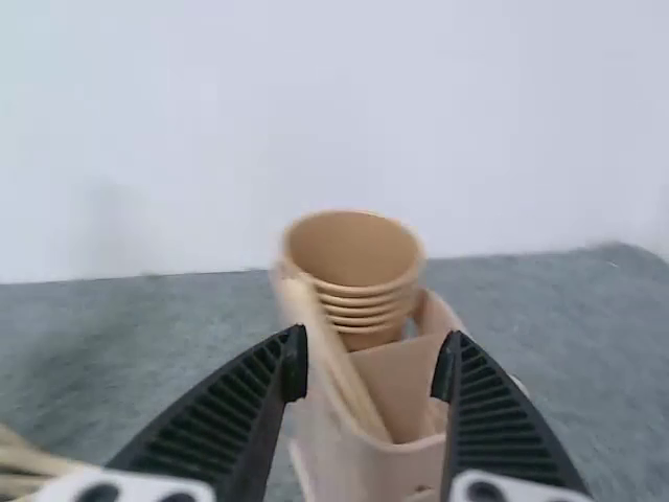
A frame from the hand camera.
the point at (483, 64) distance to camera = 48.6 cm
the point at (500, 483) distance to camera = 7.4 cm
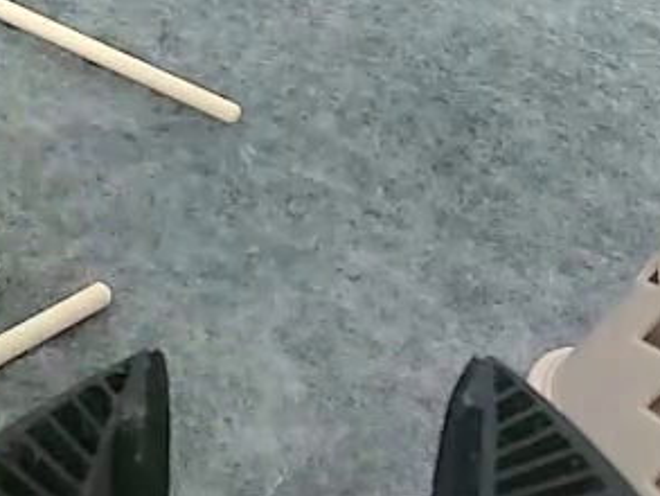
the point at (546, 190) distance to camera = 25.1 cm
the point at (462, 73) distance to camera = 26.4 cm
